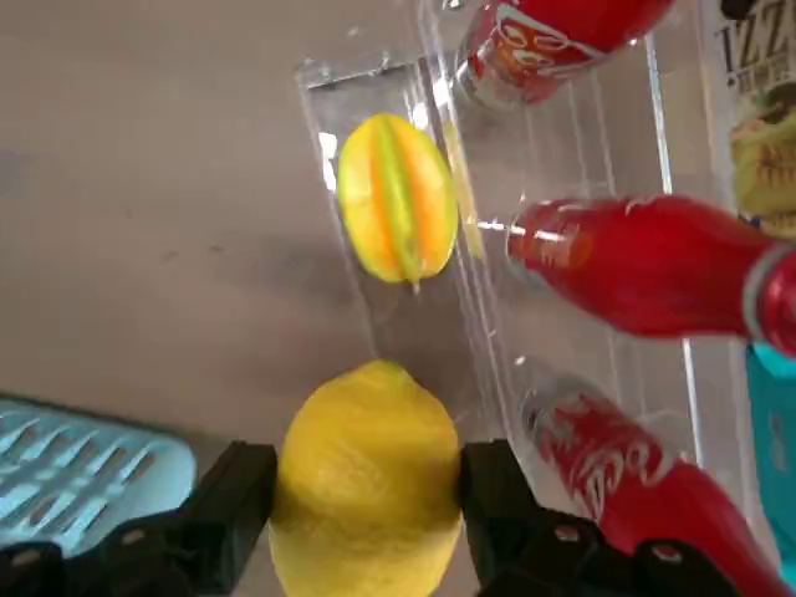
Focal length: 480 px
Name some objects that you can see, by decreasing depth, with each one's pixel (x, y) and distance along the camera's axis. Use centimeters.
- clear plastic tray: [473, 332], 36.3 cm
- teal plastic object: [67, 480], 36.0 cm
- red soda bottle: [620, 475], 19.0 cm
- red soda bottle: [513, 52], 17.6 cm
- red soda bottle: [657, 265], 14.4 cm

